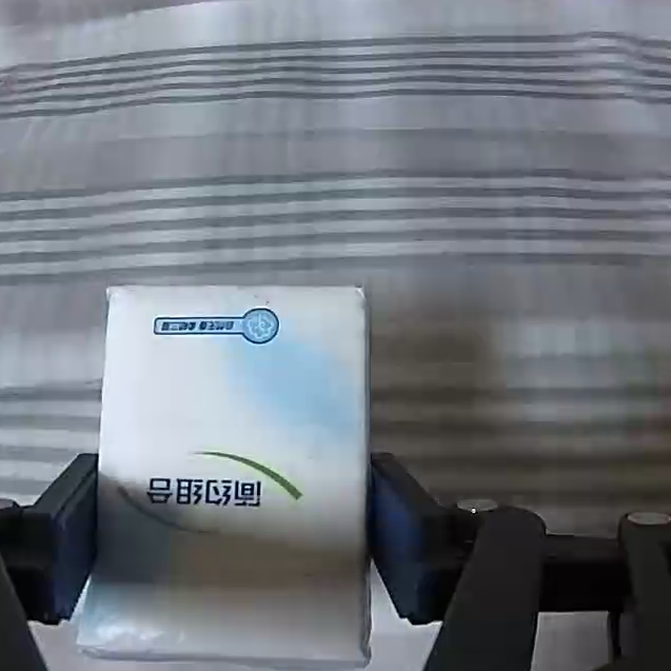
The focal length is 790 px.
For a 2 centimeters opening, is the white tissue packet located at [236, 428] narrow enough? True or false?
False
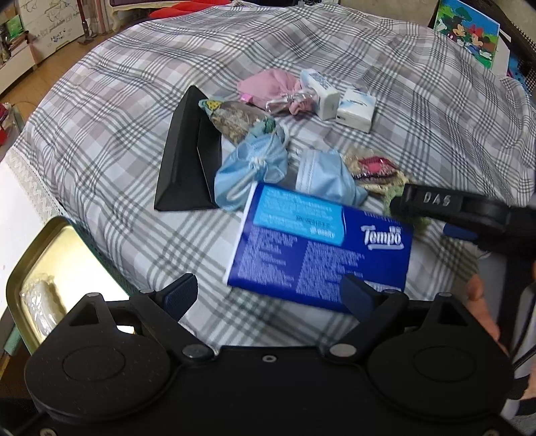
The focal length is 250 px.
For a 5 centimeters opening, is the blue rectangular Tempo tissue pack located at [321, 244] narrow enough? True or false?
False
